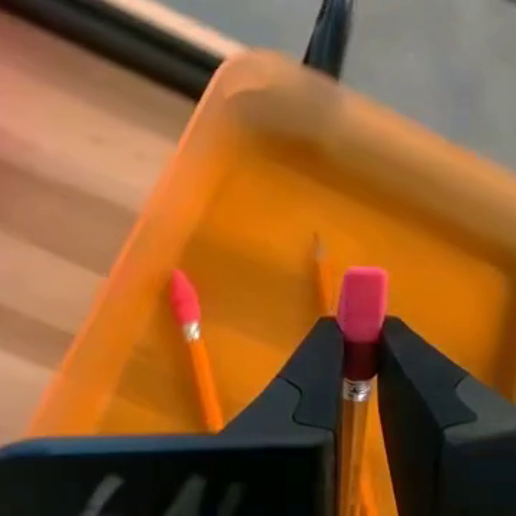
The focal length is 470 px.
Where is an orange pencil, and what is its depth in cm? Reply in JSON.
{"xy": [184, 295], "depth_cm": 20.3}
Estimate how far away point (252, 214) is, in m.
0.229
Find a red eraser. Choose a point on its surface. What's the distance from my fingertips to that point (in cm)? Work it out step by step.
Where the fingertips would meet: pixel (363, 339), depth ~ 10.9 cm
Red eraser: pixel (361, 300), depth ~ 10.1 cm
Ahead = object depth - fingertip depth = 10.1 - 10.9 = -0.8 cm
Right of the fingertips ~ -0.1 cm
Down from the fingertips ~ -1.0 cm
Distance = sqrt(ahead**2 + right**2 + down**2) = sqrt((-0.8)**2 + (-0.1)**2 + (-1.0)**2) = 1.3 cm
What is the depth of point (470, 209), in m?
0.236
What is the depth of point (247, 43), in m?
0.251
